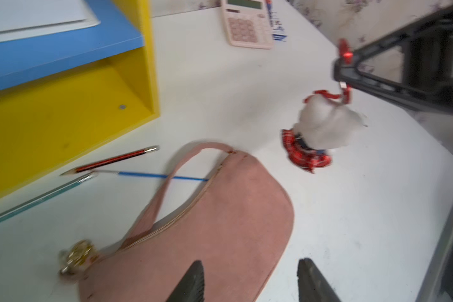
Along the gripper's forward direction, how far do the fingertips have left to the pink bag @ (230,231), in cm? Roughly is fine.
14 cm
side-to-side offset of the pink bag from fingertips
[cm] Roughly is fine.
left 3 cm
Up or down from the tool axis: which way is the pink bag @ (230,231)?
down
